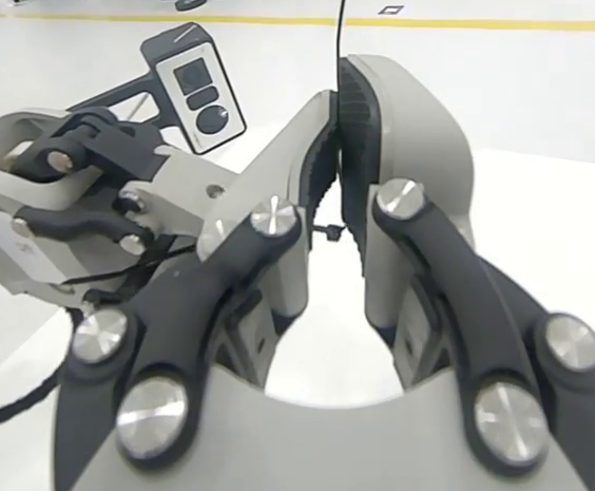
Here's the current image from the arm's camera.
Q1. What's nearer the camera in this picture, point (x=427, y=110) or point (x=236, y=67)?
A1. Point (x=427, y=110)

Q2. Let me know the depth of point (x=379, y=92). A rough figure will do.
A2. About 4 inches

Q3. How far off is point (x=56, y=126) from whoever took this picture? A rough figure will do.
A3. About 6 inches

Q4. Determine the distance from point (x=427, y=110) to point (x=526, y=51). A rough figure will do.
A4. About 79 inches

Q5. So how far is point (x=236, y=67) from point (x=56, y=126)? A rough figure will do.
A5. About 92 inches

